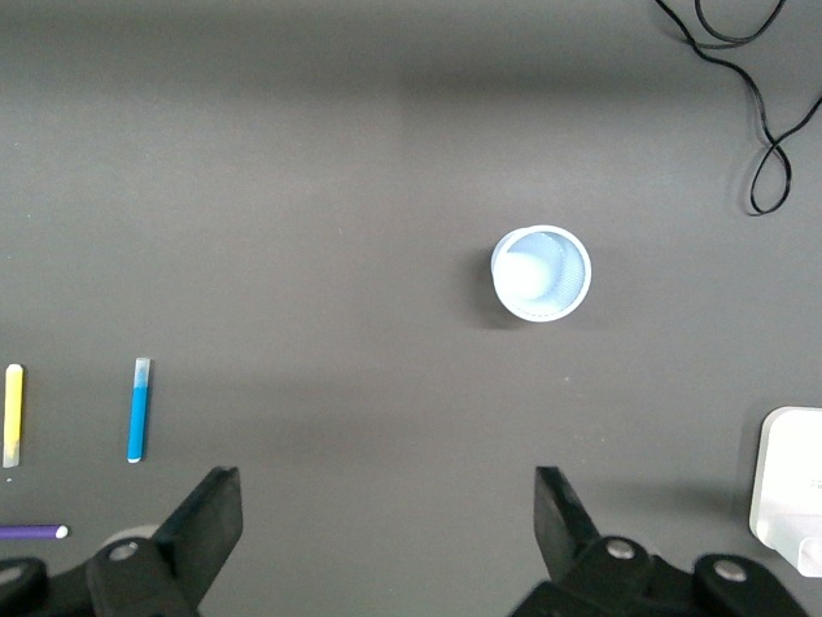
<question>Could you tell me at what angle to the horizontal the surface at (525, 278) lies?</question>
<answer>2°</answer>
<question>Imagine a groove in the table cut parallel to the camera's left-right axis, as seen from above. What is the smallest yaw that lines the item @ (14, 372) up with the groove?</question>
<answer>81°</answer>
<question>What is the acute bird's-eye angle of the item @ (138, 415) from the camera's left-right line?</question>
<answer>82°</answer>
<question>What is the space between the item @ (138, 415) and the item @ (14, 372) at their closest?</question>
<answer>14.1 centimeters</answer>
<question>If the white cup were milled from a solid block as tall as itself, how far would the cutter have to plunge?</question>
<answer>9.8 centimeters</answer>
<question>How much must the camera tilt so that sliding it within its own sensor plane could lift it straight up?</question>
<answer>81°</answer>
